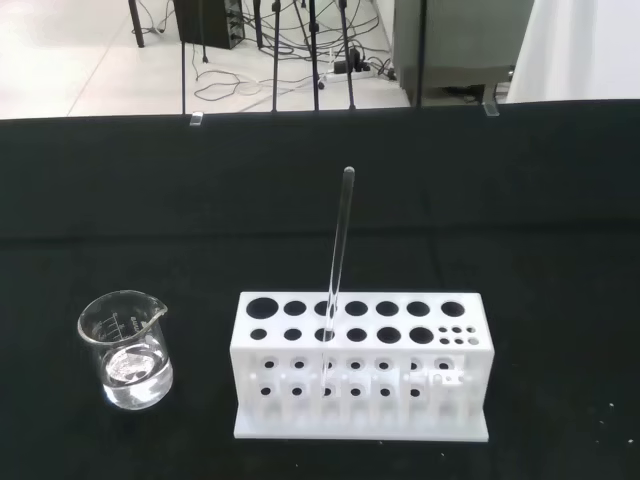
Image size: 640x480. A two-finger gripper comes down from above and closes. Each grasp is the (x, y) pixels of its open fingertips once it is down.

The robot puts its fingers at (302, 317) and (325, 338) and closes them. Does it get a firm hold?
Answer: No

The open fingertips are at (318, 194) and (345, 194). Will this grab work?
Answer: No

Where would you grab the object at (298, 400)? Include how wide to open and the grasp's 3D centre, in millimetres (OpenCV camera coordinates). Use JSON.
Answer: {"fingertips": [[357, 219], [358, 190]], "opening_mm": 37, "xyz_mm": [27, -28, 468]}

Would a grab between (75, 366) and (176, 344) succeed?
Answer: Yes

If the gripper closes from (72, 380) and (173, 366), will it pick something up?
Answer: No

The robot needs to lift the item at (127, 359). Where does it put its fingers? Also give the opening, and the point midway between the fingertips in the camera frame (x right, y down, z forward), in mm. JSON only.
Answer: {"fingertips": [[78, 353], [176, 318]], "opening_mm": 90, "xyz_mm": [-181, 88, 571]}

